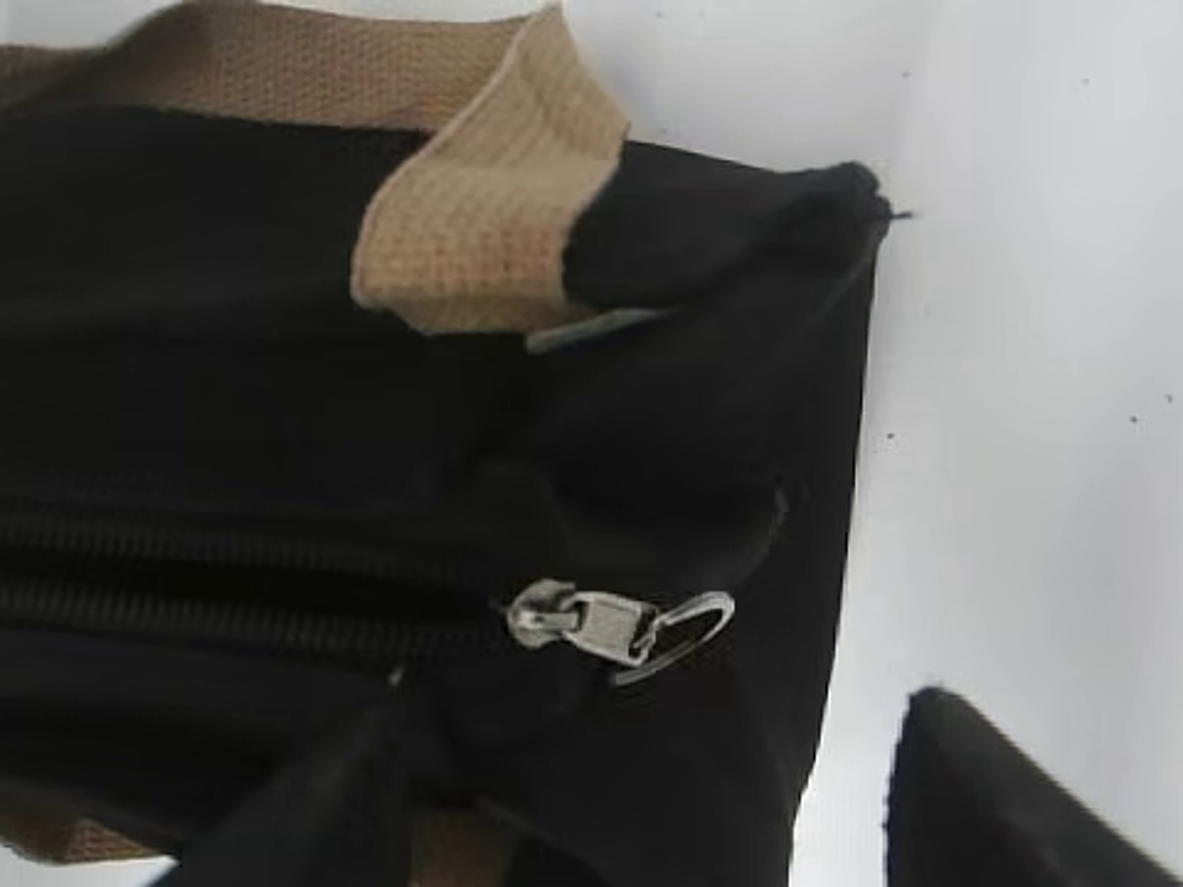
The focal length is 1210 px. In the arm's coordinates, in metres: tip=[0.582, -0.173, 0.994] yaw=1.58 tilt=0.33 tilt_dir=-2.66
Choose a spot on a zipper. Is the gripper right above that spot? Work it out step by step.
Zipper: at (619, 622)
Where the gripper would land: (702, 664)
Error right in the image ≈ -0.009 m
Error up in the image ≈ 0.010 m
Image right, in the arm's axes = (cos(yaw), sin(yaw)) = (cos(1.58), sin(1.58)) = (-0.009, 1.000)
Image up, in the arm's axes = (-sin(yaw), cos(yaw)) = (-1.000, -0.009)
Move = error right * image right + error up * image up = -0.009 * (-0.009, 1.000) + 0.010 * (-1.000, -0.009) = (-0.010, -0.009) m
New position = tip + move = (0.582, -0.173) + (-0.010, -0.009) = (0.572, -0.182) m
Length of the move = sqrt((-0.010)^2 + (-0.009)^2) = 0.013 m
Lined up (within 0.02 m)? 0.013 < 0.02, so yes
